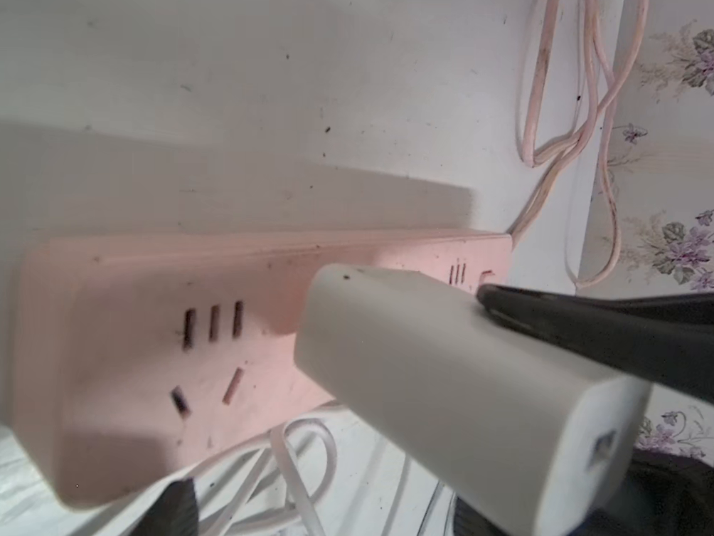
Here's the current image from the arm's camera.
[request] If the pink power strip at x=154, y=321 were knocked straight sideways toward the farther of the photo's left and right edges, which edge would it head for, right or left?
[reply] Right.
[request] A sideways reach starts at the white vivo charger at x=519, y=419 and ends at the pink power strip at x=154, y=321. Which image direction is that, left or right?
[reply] Left.
